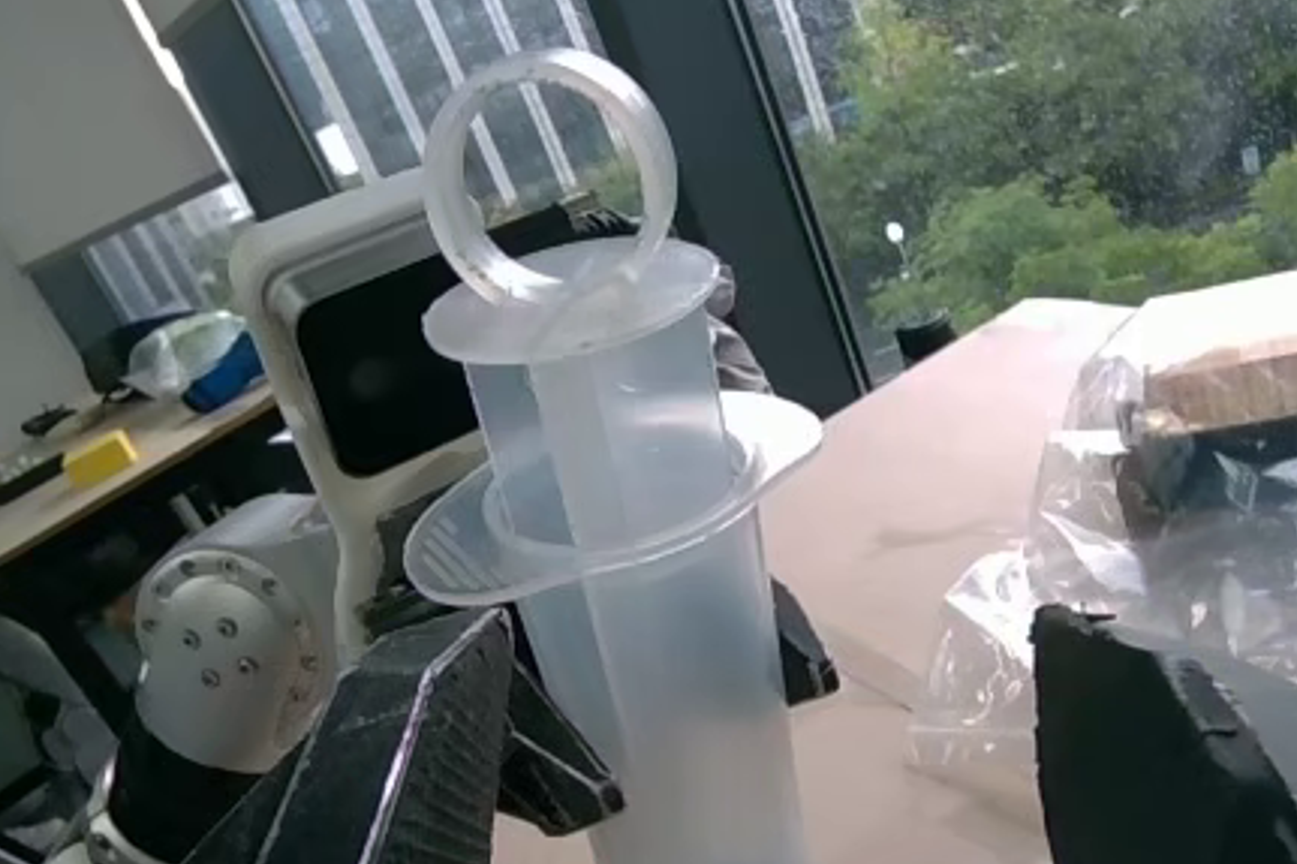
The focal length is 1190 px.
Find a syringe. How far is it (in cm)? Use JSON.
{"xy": [609, 519], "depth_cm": 14.8}
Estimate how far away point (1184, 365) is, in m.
0.495
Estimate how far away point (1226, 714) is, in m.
0.073
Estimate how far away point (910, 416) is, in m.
0.766
